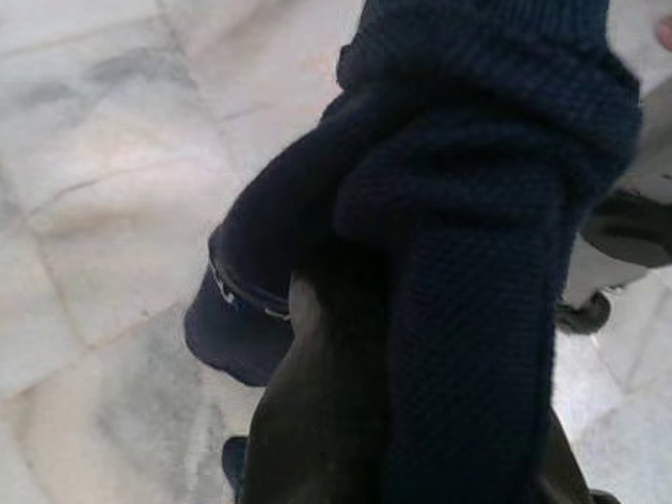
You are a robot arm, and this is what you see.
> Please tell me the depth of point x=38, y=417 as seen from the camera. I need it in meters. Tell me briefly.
0.707 m from the camera.
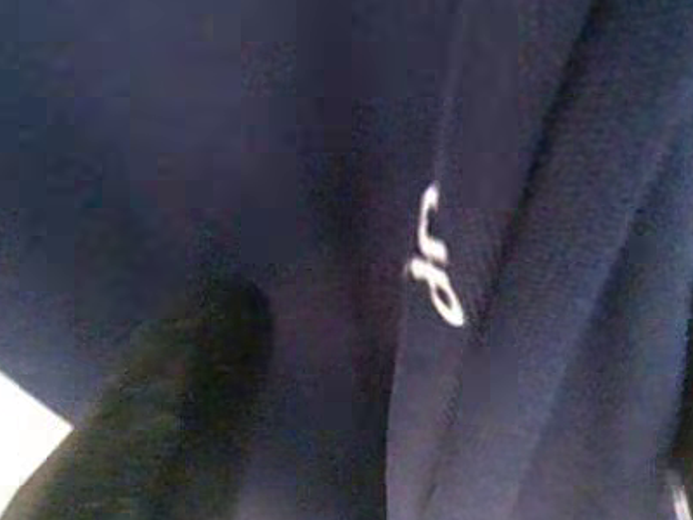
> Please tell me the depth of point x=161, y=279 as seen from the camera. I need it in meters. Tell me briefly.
0.099 m from the camera.
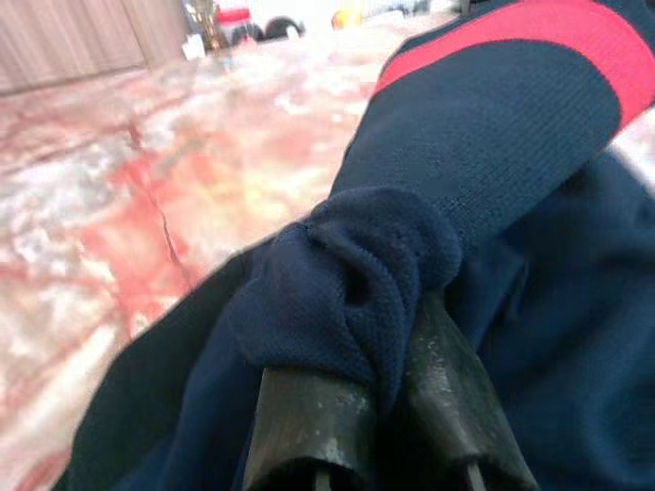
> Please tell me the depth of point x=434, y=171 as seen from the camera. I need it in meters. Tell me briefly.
0.079 m from the camera.
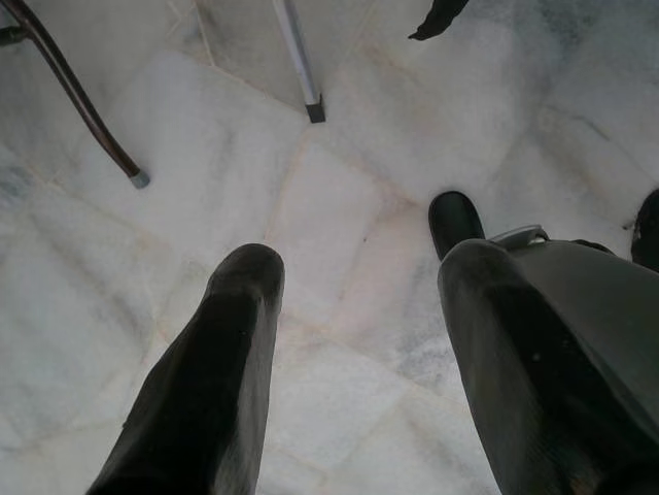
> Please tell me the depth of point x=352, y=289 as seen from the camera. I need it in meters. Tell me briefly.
0.638 m from the camera.
